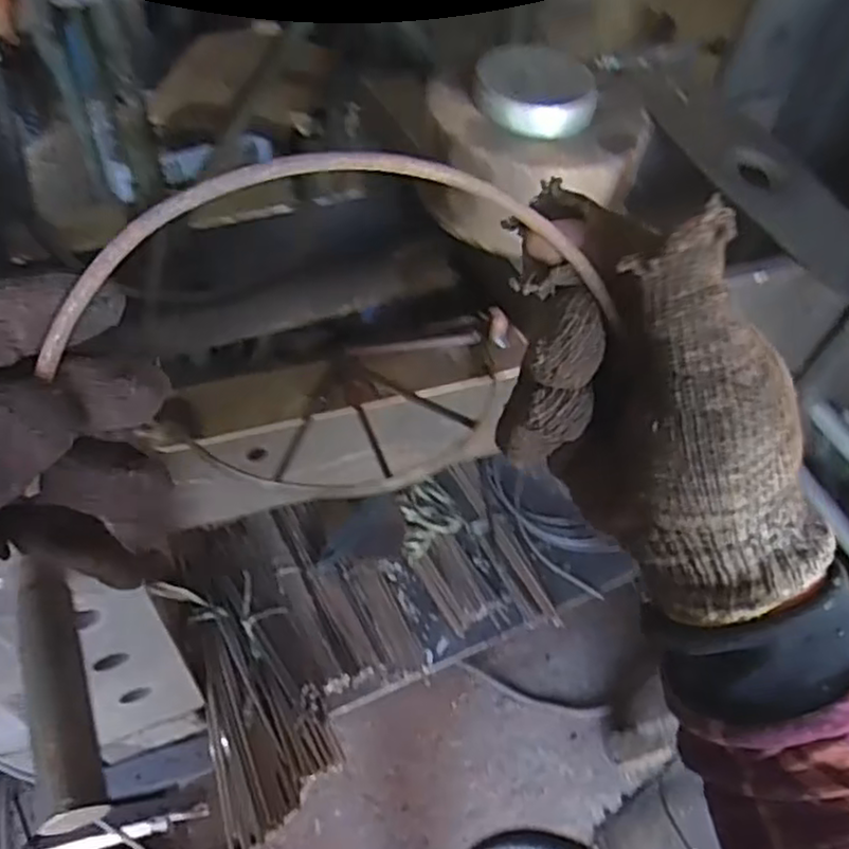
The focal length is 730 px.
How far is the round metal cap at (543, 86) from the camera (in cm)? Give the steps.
Endpoints: (474, 92), (597, 92)
Real size ≈ 9.0 cm
Apparent size = 597 − 474 = 123 px
Depth = focal length × real size / apparent size = 730 × 9.0 / 123 = 53.4 cm
